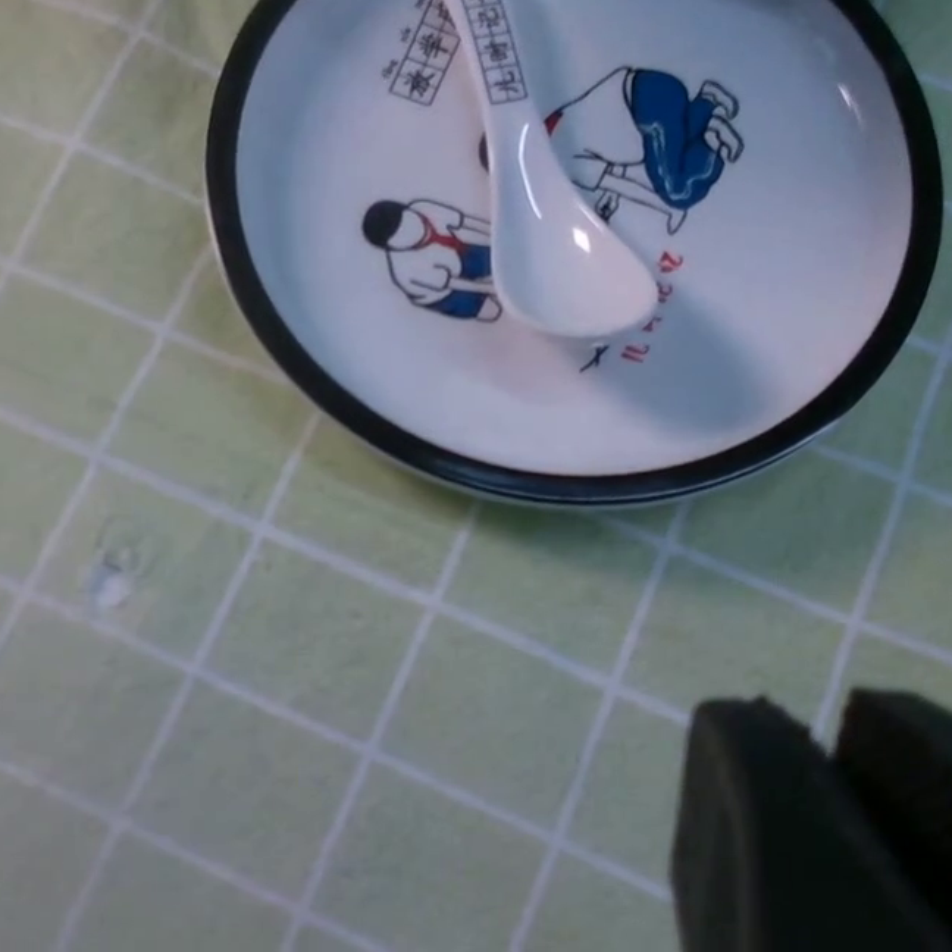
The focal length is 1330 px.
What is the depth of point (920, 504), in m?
0.337
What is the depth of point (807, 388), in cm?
33.0
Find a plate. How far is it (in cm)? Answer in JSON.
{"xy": [705, 58], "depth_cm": 37.4}
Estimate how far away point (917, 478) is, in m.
0.340
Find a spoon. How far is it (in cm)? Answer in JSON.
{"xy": [575, 285], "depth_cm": 33.5}
